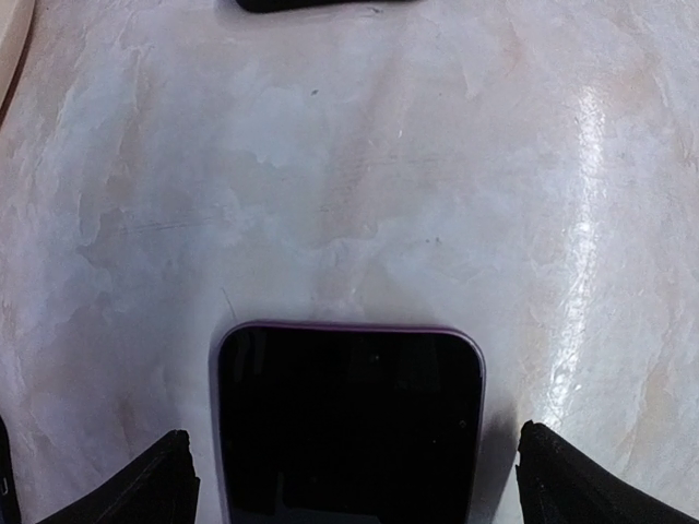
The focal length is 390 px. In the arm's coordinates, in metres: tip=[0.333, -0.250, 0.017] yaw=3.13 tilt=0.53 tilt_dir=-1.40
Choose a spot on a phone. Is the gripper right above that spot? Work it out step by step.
Phone: at (353, 420)
Going straight down, the gripper lands at: (357, 445)
Gap right in the image ~ 0.000 m
Gap up in the image ~ 0.008 m
Image right, in the arm's axes = (cos(yaw), sin(yaw)) = (cos(3.13), sin(3.13)) = (-1.000, 0.012)
Image up, in the arm's axes = (-sin(yaw), cos(yaw)) = (-0.012, -1.000)
Move = gap right * image right + gap up * image up = 0.000 * (-1.000, 0.012) + 0.008 * (-0.012, -1.000) = (0.000, -0.008) m
New position = tip + move = (0.333, -0.250) + (0.000, -0.008) = (0.333, -0.258) m
Distance to move = sqrt(0.000**2 + (-0.008)**2) = 0.008 m
Lined up (within 0.02 m)? 0.008 < 0.02, so yes
